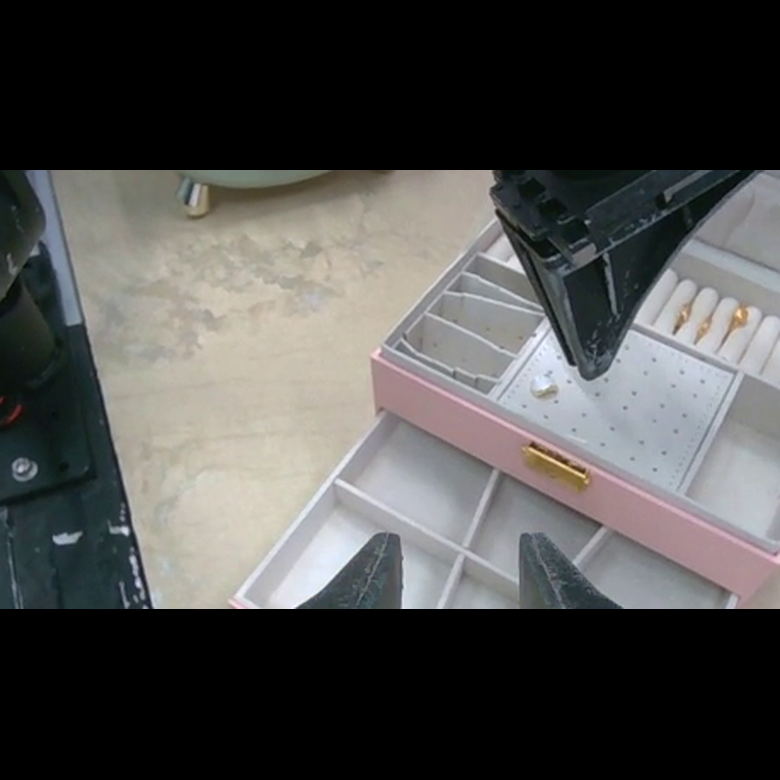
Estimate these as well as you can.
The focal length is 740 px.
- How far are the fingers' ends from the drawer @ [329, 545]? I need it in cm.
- 27.0 cm
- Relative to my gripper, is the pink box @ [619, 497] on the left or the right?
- right
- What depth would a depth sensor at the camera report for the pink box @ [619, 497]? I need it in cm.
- 36.4 cm
